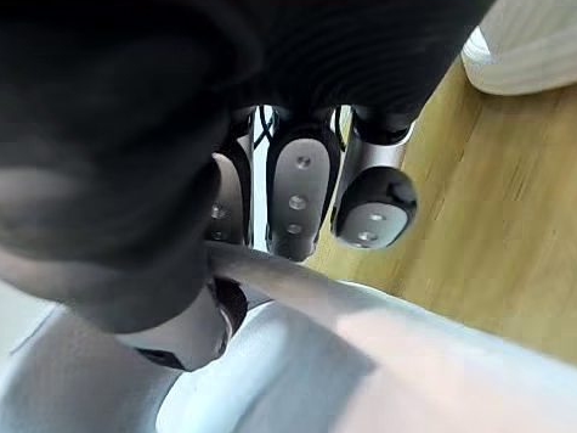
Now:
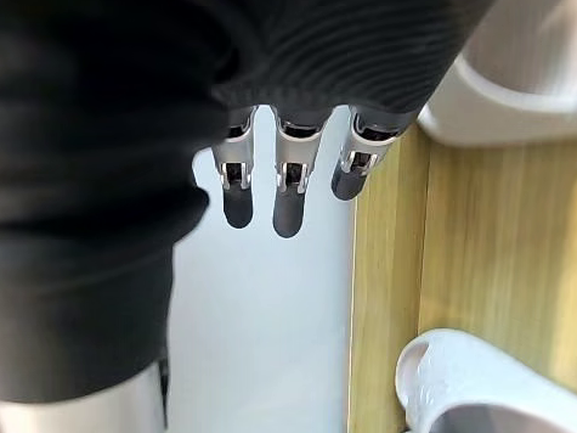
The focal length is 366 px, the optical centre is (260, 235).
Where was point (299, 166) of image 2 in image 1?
moved
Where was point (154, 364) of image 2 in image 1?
on the gripper
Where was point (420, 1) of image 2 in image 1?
on the gripper
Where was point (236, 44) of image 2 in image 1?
on the gripper
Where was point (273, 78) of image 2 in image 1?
on the gripper
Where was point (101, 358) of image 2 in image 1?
on the gripper
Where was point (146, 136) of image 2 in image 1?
on the gripper
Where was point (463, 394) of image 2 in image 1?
out of view
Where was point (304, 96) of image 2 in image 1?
on the gripper
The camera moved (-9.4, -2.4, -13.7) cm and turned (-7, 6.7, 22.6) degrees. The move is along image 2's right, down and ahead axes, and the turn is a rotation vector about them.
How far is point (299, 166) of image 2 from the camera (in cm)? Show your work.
Match in image 1: it moved, so can't triangulate
Estimated depth ≈ 14.3 cm
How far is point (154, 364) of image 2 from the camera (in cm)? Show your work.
Match in image 1: it moves with the camera, so can't triangulate
Estimated depth ≈ 6.3 cm
